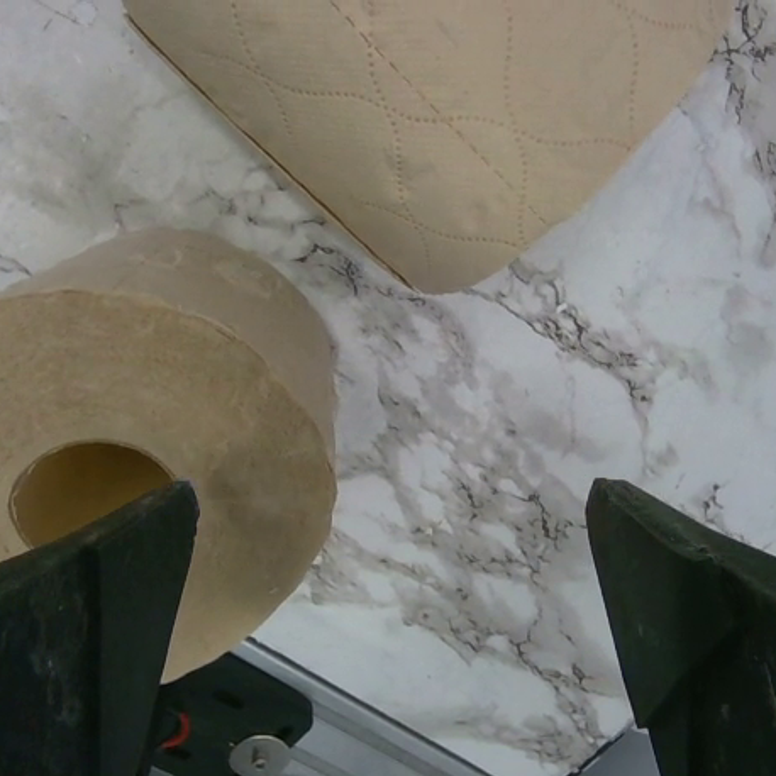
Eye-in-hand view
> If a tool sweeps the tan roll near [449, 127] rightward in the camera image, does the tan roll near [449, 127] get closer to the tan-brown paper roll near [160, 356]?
No.
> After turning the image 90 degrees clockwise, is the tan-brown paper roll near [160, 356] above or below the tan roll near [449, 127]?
Above.
